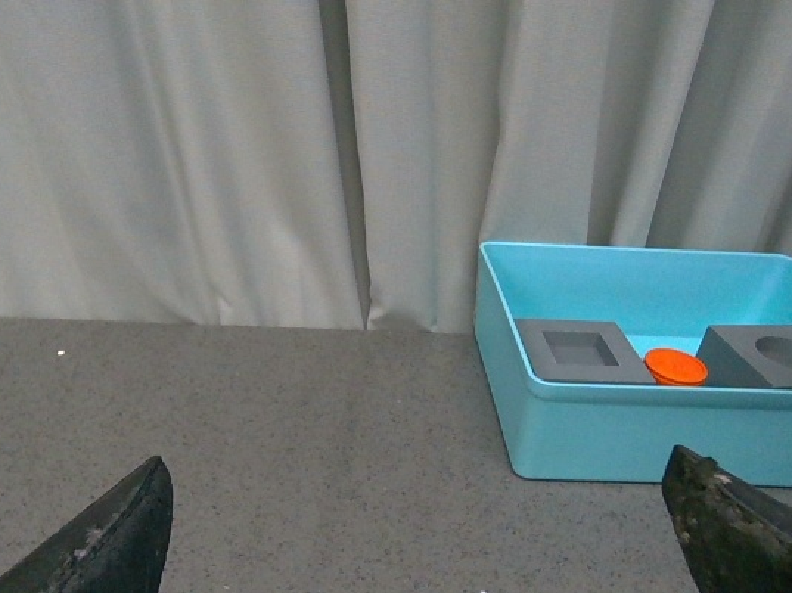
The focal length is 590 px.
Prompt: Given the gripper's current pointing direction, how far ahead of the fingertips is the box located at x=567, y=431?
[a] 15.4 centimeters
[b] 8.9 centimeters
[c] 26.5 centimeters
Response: c

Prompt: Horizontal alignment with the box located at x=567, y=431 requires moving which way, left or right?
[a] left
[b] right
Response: b

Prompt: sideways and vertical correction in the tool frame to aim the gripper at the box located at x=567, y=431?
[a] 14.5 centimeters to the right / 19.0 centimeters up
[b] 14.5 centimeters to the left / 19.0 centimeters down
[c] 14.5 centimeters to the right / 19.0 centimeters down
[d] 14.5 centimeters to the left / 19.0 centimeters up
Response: c

